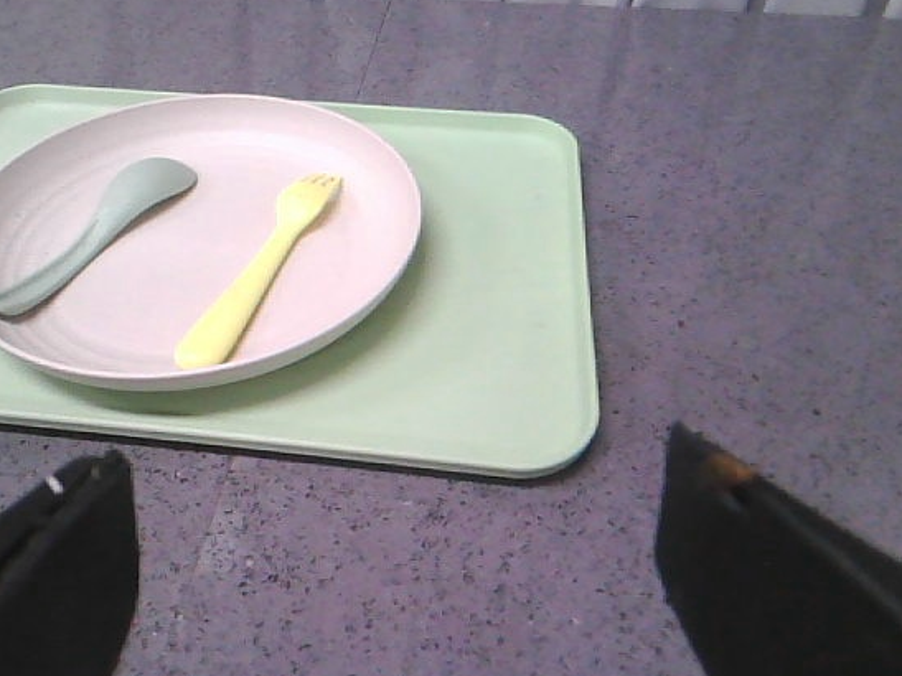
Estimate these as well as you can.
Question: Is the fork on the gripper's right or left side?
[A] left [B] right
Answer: [A]

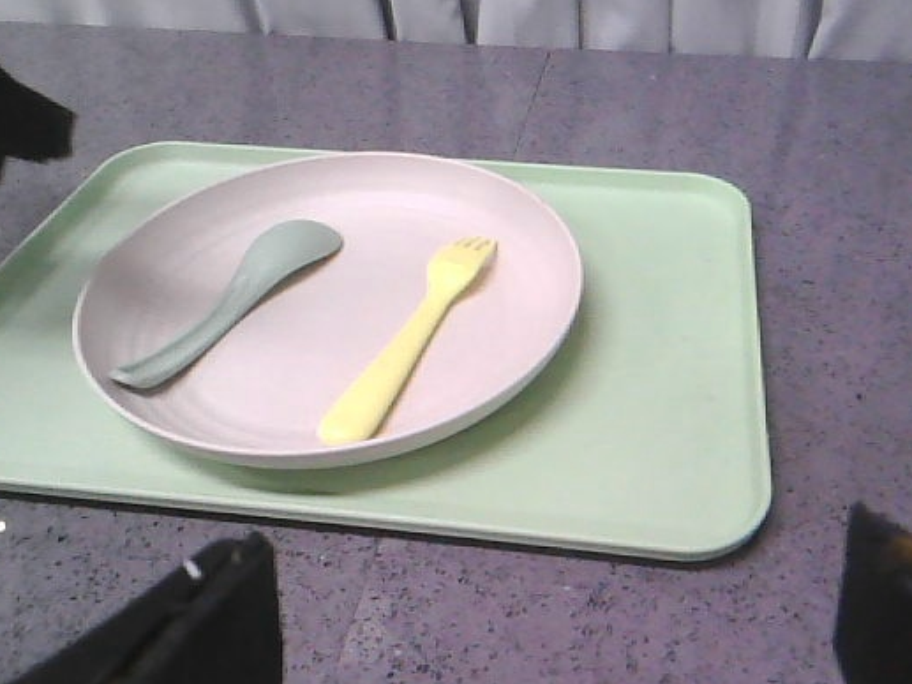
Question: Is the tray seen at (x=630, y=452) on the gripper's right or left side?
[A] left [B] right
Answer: [B]

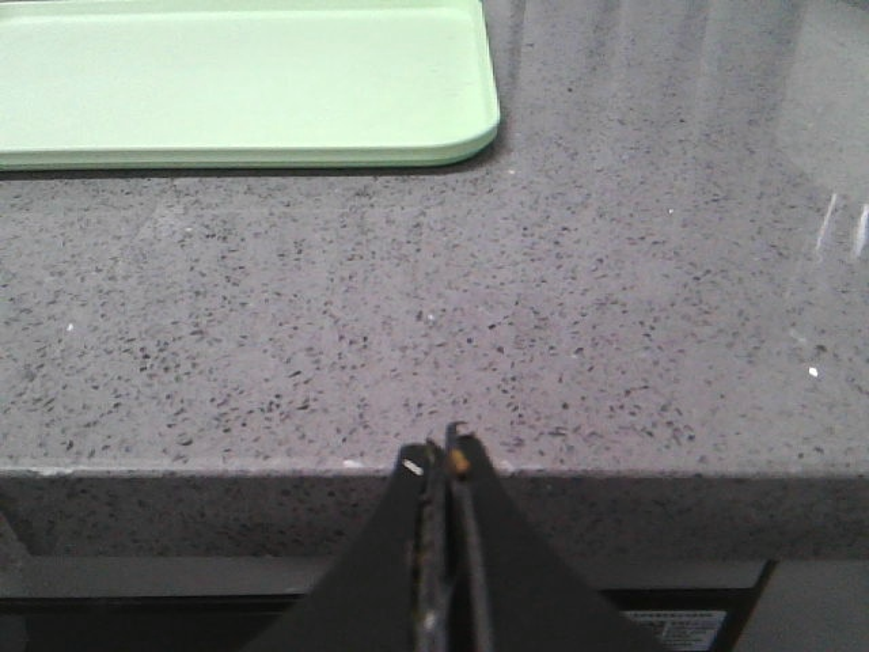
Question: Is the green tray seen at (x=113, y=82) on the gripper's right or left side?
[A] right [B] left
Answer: [B]

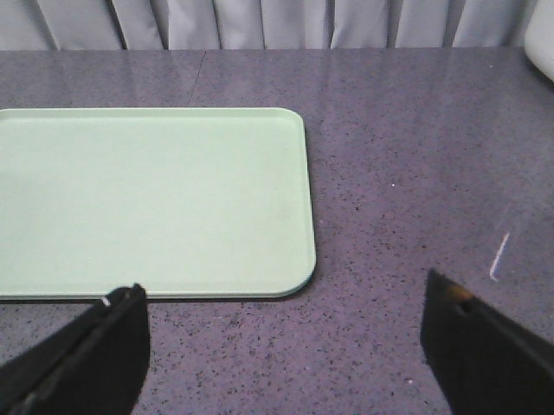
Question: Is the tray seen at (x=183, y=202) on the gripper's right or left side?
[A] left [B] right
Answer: [A]

